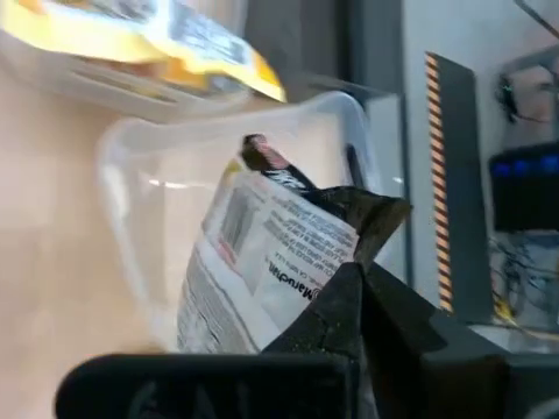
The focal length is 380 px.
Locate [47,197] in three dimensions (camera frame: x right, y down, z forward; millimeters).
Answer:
(-143, -8, 248)

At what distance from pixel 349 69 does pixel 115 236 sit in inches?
10.08

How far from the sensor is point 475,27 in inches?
85.70

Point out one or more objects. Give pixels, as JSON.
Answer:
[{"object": "dark packet", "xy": [270, 262]}]

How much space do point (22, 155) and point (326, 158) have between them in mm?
241

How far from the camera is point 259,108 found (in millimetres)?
336

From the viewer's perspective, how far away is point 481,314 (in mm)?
1935

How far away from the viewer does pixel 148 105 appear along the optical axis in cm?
27.4

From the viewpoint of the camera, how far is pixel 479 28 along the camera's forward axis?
86.75 inches

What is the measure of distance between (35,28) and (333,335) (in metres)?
0.15

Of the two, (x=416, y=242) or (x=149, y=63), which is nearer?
(x=149, y=63)

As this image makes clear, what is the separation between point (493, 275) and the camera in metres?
2.04

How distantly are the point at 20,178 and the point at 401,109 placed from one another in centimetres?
170.5

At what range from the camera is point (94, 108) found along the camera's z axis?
266 millimetres

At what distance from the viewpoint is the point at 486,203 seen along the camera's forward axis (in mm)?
2071

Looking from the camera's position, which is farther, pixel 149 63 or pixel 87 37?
pixel 149 63

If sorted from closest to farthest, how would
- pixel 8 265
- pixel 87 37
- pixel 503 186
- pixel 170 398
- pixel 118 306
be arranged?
pixel 170 398
pixel 87 37
pixel 8 265
pixel 118 306
pixel 503 186

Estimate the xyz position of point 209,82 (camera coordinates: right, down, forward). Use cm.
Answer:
(-3.5, -6.5, 19.8)
